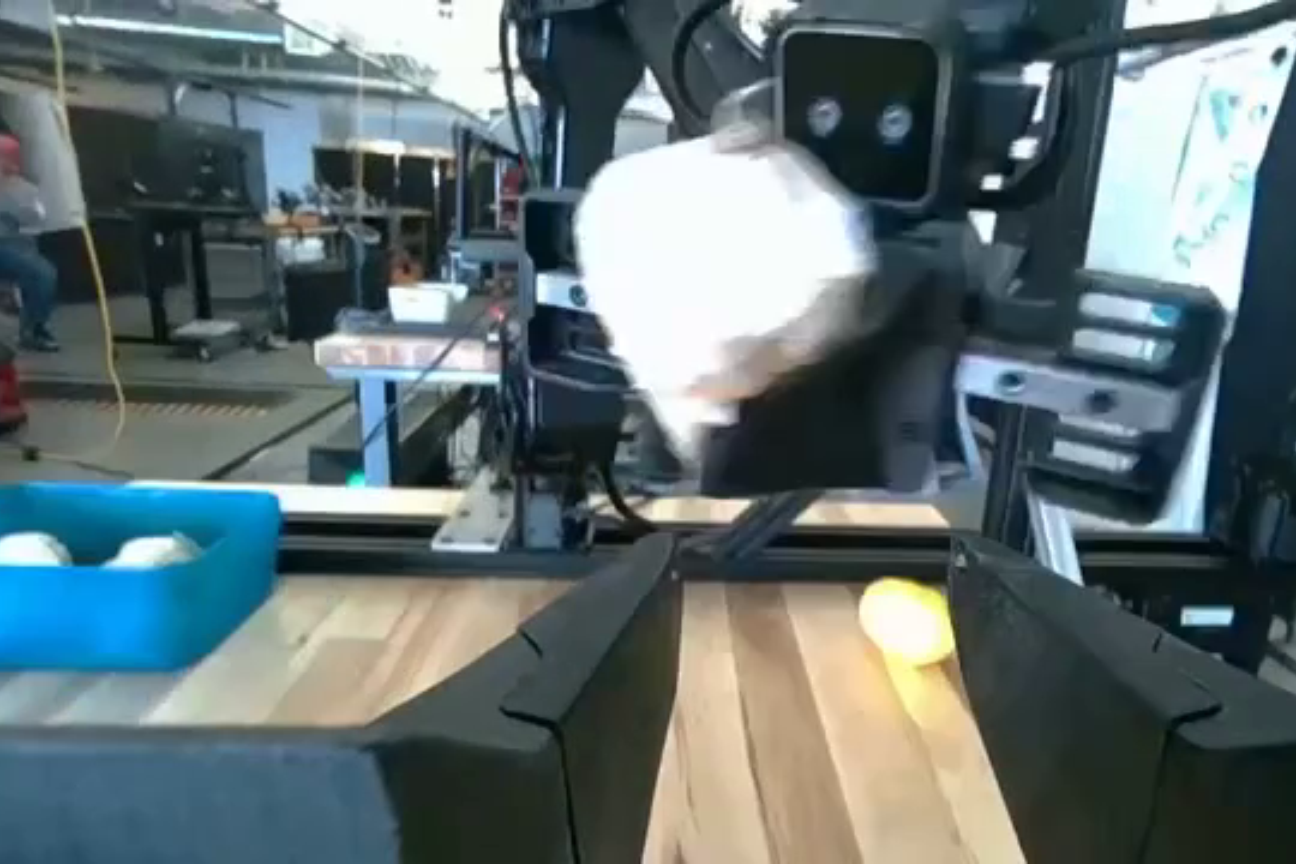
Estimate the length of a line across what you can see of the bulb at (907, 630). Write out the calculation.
True size ≈ 5.0 cm
Edge pixels: (907, 582), (907, 663)
Size in pixels = 663 - 582 = 81 px
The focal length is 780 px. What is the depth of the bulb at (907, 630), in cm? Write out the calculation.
Distance = focal length × true size / size in pixels = 780 × 5.0 / 81 = 48.1 cm
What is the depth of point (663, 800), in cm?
35.7
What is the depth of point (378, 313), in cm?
172.9
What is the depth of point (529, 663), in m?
0.067
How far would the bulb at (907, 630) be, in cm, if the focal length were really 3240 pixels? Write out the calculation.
Distance = focal length × true size / size in pixels = 3240 × 5.0 / 81 = 200.0 cm
